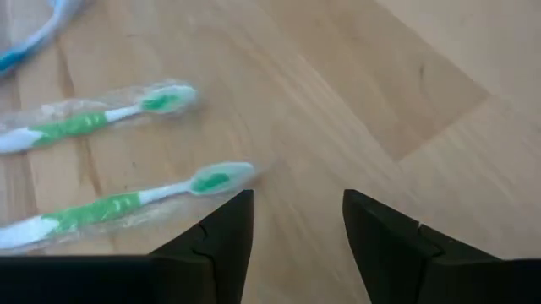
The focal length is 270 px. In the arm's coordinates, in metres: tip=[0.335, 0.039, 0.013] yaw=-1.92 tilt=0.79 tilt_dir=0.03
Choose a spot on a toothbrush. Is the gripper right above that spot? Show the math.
Toothbrush: at (167, 100)
Spot straight below the gripper: (307, 206)
Gap right in the picture ~ -0.079 m
Gap up in the picture ~ 0.066 m
Picture right, in the arm's axes = (cos(yaw), sin(yaw)) = (cos(-1.92), sin(-1.92)) = (-0.342, -0.940)
Picture up, in the arm's axes = (-sin(yaw), cos(yaw)) = (0.940, -0.342)
Move = gap right * picture right + gap up * picture up = -0.079 * (-0.342, -0.940) + 0.066 * (0.940, -0.342) = (0.089, 0.052) m
Target = tip + move = (0.335, 0.039) + (0.089, 0.052) = (0.424, 0.091) m
Length of the move = sqrt(0.089**2 + 0.052**2) = 0.103 m
Lined up (within 0.02 m)? 0.103 >= 0.02, so no
